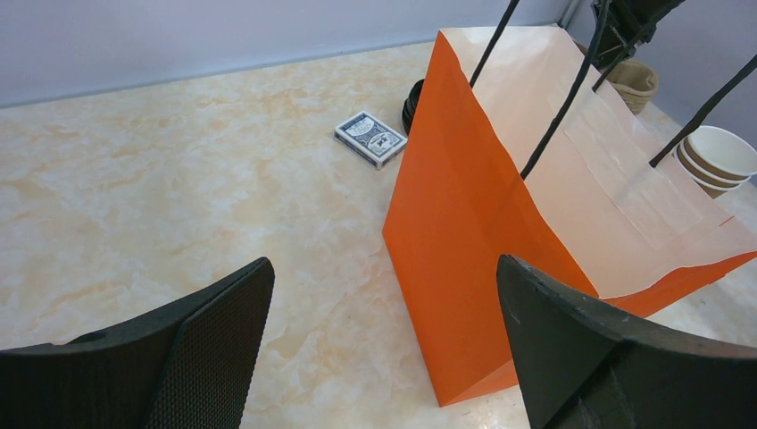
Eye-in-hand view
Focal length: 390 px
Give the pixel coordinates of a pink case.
not visible

Find the card deck and give the pixel.
[370, 138]

